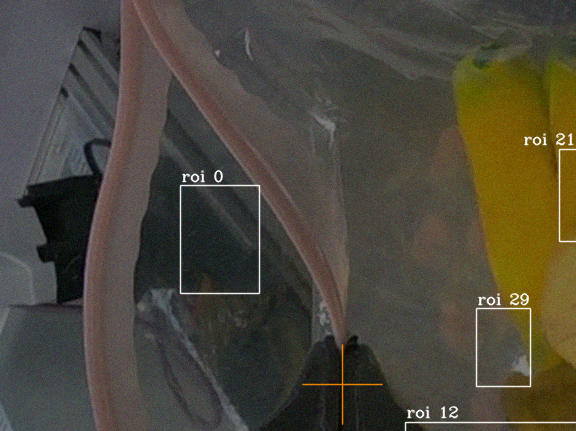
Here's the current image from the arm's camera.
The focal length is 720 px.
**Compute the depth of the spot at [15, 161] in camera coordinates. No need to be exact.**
Depth: 0.86 m.

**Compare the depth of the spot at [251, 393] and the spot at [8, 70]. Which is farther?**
Farther: the spot at [8, 70]

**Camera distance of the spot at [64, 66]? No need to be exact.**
About 0.81 m.

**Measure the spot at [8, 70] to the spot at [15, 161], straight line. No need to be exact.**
The distance is about 0.12 m.

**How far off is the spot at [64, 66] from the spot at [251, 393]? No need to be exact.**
Somewhere around 0.44 m.

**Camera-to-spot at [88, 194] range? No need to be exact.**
Around 0.54 m.

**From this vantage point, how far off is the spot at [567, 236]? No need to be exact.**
That's 0.25 m.

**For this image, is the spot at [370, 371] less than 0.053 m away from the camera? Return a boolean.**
false

